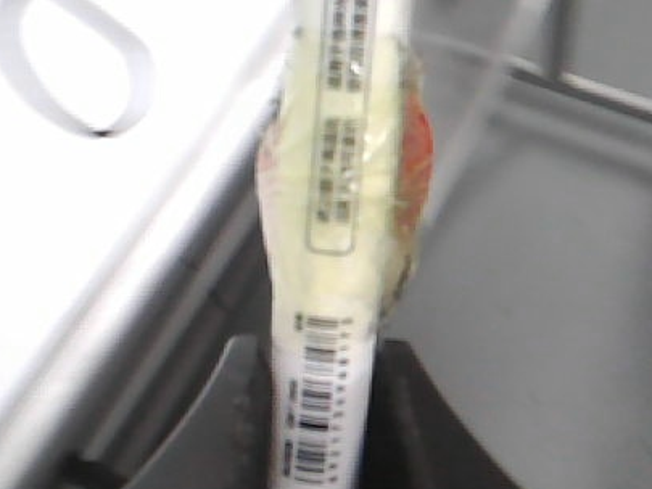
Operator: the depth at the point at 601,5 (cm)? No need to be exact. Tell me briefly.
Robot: 134 centimeters from the camera.
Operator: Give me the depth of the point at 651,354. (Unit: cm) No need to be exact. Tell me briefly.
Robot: Estimated at 108 centimeters.
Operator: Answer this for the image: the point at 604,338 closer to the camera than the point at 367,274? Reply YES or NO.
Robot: NO
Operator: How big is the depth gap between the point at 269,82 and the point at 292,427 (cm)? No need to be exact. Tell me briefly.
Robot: Roughly 22 centimeters farther from the camera.
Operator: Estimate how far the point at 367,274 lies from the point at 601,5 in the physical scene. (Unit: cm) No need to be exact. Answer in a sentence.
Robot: I'd say 139 centimeters.
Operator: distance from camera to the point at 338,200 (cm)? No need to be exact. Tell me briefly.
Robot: Depth: 10 centimeters.
